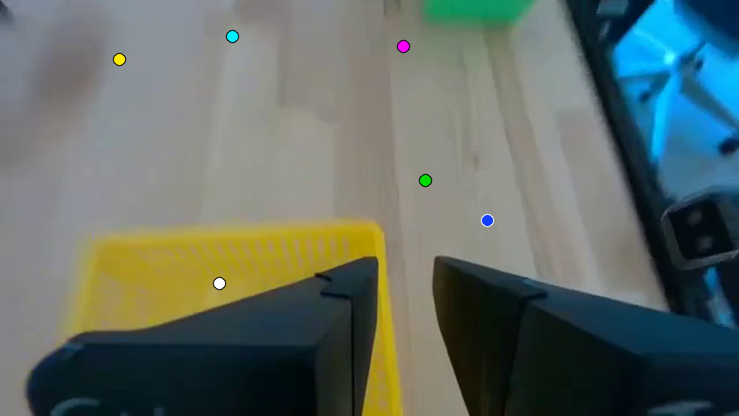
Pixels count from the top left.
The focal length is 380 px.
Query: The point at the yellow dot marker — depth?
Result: 32.3 centimetres.
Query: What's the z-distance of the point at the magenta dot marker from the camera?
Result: 36.4 centimetres.
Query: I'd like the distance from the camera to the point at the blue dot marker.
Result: 29.3 centimetres.
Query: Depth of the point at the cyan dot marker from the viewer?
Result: 34.8 centimetres.
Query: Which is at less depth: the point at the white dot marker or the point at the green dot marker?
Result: The point at the white dot marker.
